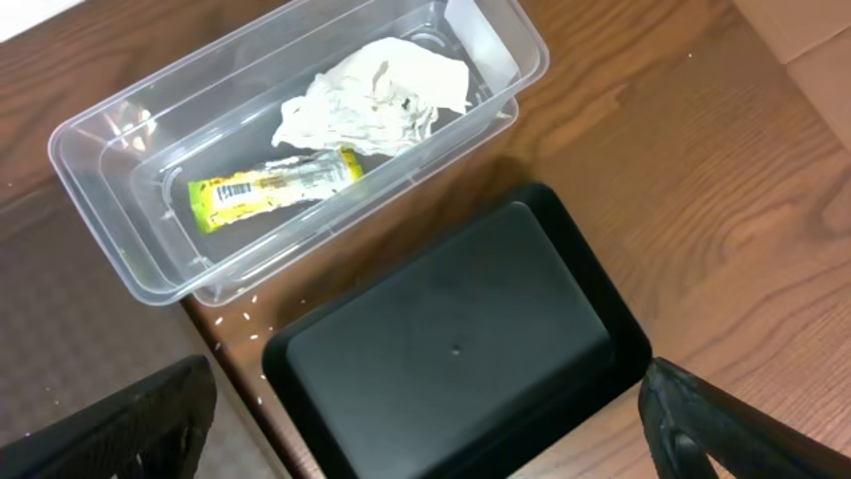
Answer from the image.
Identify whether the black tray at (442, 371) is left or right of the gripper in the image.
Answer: right
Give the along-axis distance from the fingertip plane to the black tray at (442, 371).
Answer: 217 mm
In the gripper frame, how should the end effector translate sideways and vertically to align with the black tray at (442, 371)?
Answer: 16 mm right, then 187 mm down
